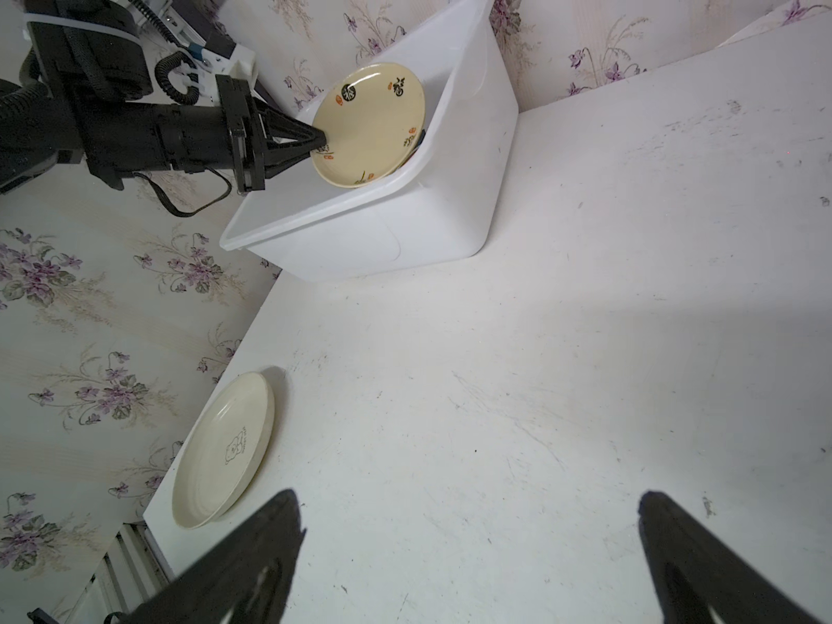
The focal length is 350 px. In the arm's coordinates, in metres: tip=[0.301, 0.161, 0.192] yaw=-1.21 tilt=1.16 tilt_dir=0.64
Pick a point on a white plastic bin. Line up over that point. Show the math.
White plastic bin: at (413, 219)
Spot straight below the gripper: (617, 549)
Error right in the picture ≈ -0.125 m
Error up in the picture ≈ 0.275 m
Picture right, in the arm's axes = (cos(yaw), sin(yaw)) = (cos(-1.21), sin(-1.21)) = (0.353, -0.936)
Picture up, in the arm's axes = (-sin(yaw), cos(yaw)) = (0.936, 0.353)
Move = error right × picture right + error up × picture up = -0.125 × (0.353, -0.936) + 0.275 × (0.936, 0.353) = (0.213, 0.214) m
Target = tip + move = (0.301, 0.161) + (0.213, 0.214) = (0.514, 0.375) m
Distance to move = √(0.213² + 0.214²) = 0.302 m
Lined up already (within 0.02 m)? 0.302 ≥ 0.02, so no
